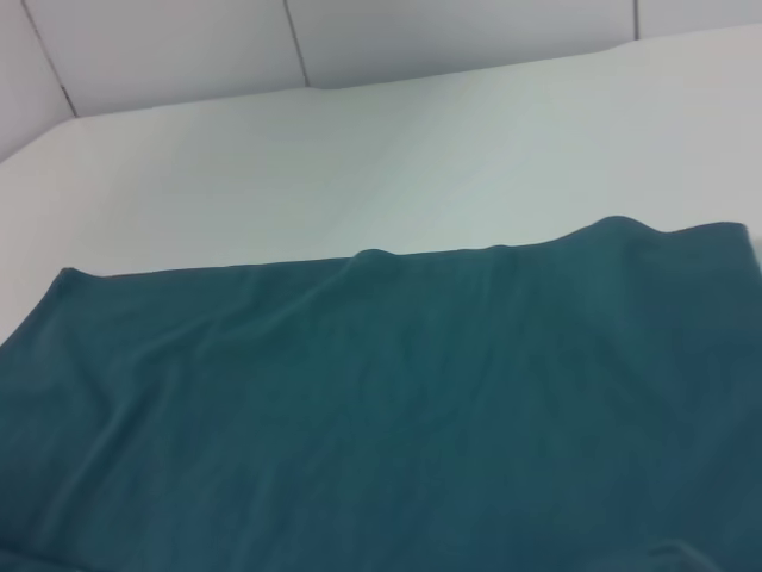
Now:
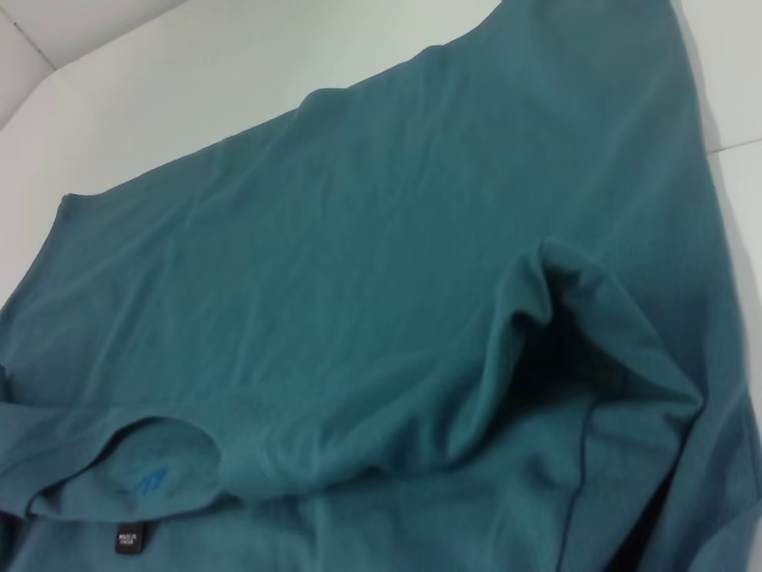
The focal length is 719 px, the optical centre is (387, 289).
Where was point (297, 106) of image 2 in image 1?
[345, 256]
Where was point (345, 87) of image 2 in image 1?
[400, 254]
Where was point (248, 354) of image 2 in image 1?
[251, 549]
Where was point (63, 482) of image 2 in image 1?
out of view
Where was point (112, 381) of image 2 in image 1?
[77, 525]
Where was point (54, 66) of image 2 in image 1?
[76, 113]
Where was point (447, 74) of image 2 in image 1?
[516, 282]
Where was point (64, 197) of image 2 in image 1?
[64, 269]
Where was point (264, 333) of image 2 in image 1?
[275, 527]
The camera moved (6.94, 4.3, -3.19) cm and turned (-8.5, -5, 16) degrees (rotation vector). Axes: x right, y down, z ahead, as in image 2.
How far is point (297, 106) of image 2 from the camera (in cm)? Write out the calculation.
Same point in image 1: (345, 256)
Lens distortion: small
With the camera's turn undone = (345, 256) rotated by (8.5, 5, -16) degrees = (384, 153)
Shift in x = 384 - 297 = 87 px
Pixels from centre = 384 - 387 = -3 px
Depth = (focal length * move right - pixels from centre * move ahead) / shift = (719 * 6.94 - (-3) * (-3.19)) / 87 = (4989.86 - 9.57) / 87 = 4980.29 / 87 = 57.2 cm
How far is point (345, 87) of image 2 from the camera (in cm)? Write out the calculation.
Same point in image 1: (400, 254)
Lens distortion: small
With the camera's turn undone = (400, 254) rotated by (8.5, 5, -16) degrees = (438, 135)
Shift in x = 438 - 345 = 93 px
Pixels from centre = 438 - 387 = 51 px
Depth = (focal length * move right - pixels from centre * move ahead) / shift = (719 * 6.94 - 51 * (-3.19)) / 93 = (4989.86 - (-162.69)) / 93 = 5152.55 / 93 = 55.4 cm
